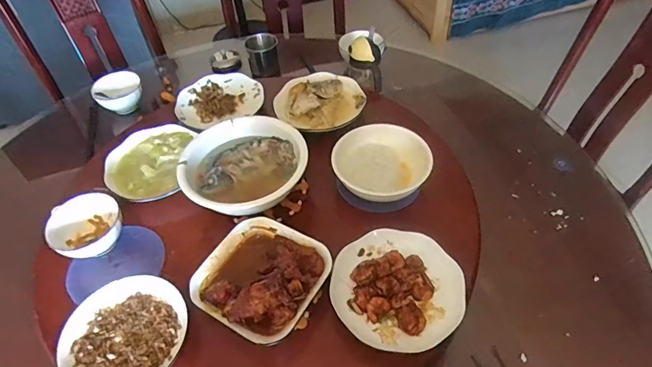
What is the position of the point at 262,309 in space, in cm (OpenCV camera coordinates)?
(-8.6, 16.8, 58.0)

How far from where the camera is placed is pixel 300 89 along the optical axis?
3.037 ft

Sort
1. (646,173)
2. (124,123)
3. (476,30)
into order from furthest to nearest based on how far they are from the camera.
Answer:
1. (476,30)
2. (646,173)
3. (124,123)

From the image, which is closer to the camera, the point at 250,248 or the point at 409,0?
the point at 250,248

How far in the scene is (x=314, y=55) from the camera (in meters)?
1.178

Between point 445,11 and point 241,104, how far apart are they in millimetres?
1846

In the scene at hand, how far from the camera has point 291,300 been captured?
1.971 ft

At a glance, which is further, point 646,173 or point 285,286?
point 646,173

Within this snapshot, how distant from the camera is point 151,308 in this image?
24.98 inches

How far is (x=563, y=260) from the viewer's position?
728 mm

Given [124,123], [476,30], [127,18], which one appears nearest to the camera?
[124,123]

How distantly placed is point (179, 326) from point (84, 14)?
119.6 cm

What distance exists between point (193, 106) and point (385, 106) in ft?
1.369

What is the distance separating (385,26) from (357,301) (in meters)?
2.165

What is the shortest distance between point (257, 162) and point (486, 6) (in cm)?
220.2

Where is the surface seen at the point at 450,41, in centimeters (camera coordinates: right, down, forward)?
(73.4, -83.6, 255.5)

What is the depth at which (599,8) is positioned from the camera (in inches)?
46.61

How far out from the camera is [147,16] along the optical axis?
1532 mm

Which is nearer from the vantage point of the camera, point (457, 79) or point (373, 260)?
point (373, 260)

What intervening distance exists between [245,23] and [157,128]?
175.0 centimetres

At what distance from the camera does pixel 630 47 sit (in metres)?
1.228

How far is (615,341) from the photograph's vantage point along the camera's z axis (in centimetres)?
63.8

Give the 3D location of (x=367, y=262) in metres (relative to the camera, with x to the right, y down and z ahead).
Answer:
(0.063, 0.119, 0.656)
